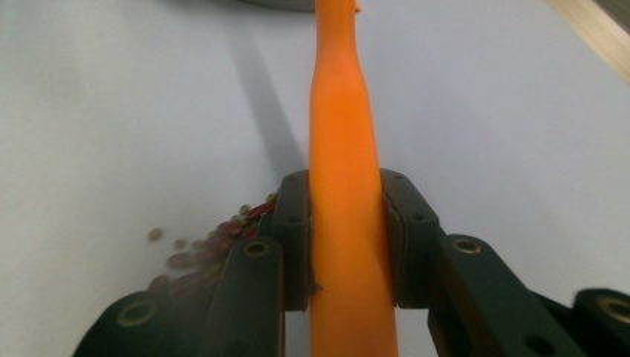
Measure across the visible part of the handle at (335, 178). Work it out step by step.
Actual span ≈ 2.0 cm
Edge pixels: (309, 178), (379, 178)
Span in the image = 379 - 309 = 70 px
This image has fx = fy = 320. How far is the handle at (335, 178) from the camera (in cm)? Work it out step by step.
Depth = focal length · actual span / span in the image = 320 · 2.0 / 70 = 9.1 cm
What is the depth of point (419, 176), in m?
0.181
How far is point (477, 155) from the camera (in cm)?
19.3
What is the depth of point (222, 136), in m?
0.178
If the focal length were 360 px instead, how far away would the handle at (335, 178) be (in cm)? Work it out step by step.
Depth = focal length · actual span / span in the image = 360 · 2.0 / 70 = 10.3 cm
